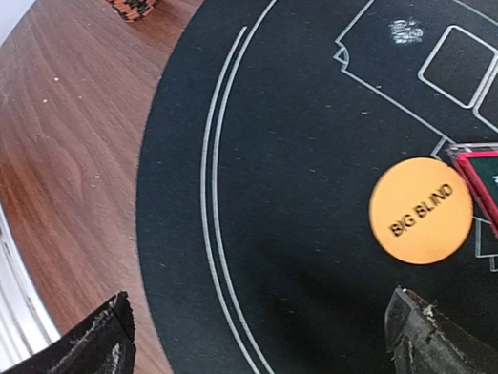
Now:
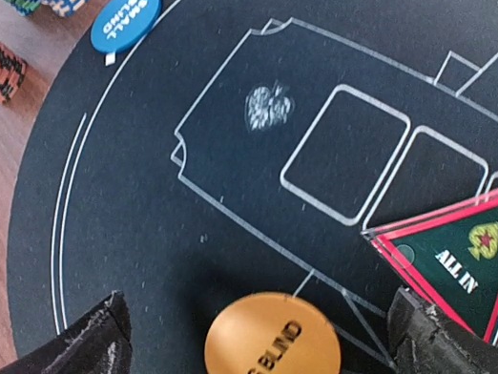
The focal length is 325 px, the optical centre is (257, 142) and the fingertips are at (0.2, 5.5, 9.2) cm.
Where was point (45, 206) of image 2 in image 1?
[200, 97]
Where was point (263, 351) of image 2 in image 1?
[419, 202]
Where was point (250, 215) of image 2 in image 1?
[400, 98]
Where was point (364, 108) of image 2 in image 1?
[469, 40]
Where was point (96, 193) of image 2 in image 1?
[263, 82]
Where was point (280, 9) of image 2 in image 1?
out of view
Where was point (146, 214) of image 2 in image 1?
[314, 96]
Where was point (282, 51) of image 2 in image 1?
out of view
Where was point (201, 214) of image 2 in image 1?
[363, 96]
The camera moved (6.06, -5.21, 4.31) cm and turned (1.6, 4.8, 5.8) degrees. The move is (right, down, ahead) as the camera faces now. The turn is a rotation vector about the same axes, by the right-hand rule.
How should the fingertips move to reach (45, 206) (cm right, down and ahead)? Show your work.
Same point in image 1: (200, 97)
Lens distortion: too large to triangulate
Estimated depth ≈ 14.6 cm
Right of the camera ≈ -11.4 cm
Down from the camera ≈ 3.4 cm
Offset = (right, down, depth) - fingertips = (-11.4, 3.4, 14.6) - (0.2, 5.5, 9.2) = (-11.6, -2.1, 5.4) cm
Between the fingers? no
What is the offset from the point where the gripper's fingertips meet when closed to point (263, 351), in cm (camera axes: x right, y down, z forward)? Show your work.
Same point in image 1: (419, 202)
Lens distortion: too large to triangulate
Estimated depth ≈ 9.7 cm
Right of the camera ≈ 0.2 cm
Down from the camera ≈ 7.3 cm
Offset = (right, down, depth) - fingertips = (0.2, 7.3, 9.7) - (0.2, 5.5, 9.2) = (0.0, 1.8, 0.5) cm
Between the fingers? no
